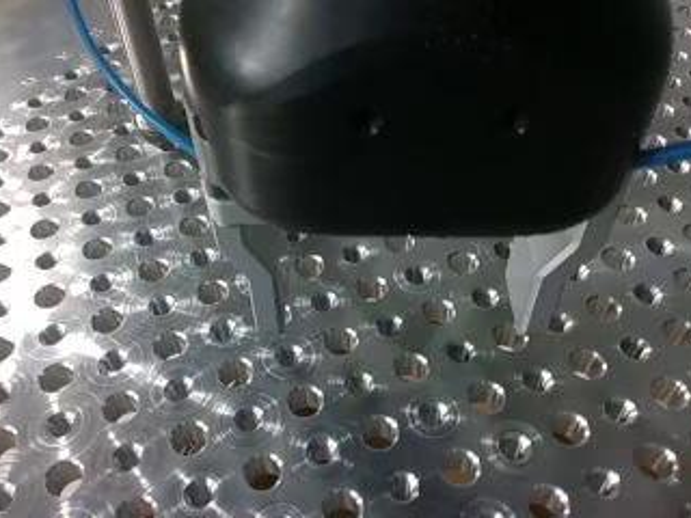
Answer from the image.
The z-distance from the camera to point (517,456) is 0.15 m.
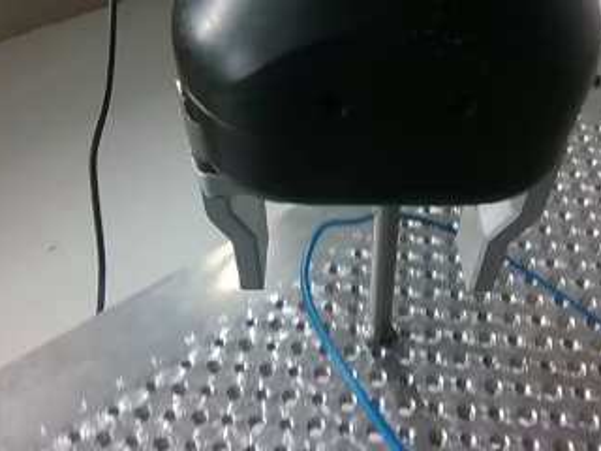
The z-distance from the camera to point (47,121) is 1.76 m.
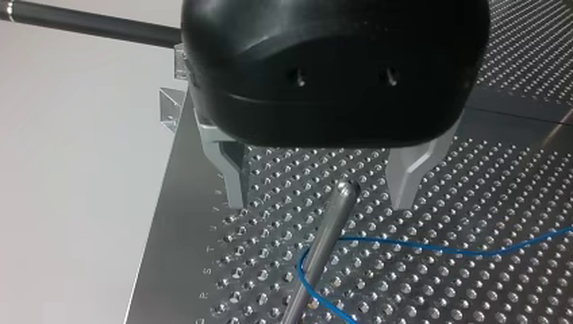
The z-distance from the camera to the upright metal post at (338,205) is 0.19 m.
